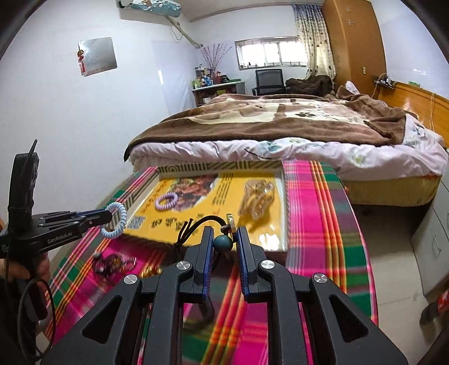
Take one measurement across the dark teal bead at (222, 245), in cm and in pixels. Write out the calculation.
Physical size ≈ 1.2 cm
Endpoints: (219, 235), (225, 252)
Size in the image = √((225 - 219)² + (252 - 235)²) = 18 px
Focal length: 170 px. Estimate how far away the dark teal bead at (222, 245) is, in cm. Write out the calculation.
Depth = focal length × physical size / size in the image = 170 × 1.2 / 18 = 11.3 cm
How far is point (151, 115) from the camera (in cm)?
172.5
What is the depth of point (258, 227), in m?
0.27
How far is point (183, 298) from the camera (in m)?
0.06
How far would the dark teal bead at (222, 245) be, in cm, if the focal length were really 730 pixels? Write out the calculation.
Depth = focal length × physical size / size in the image = 730 × 1.2 / 18 = 48.7 cm
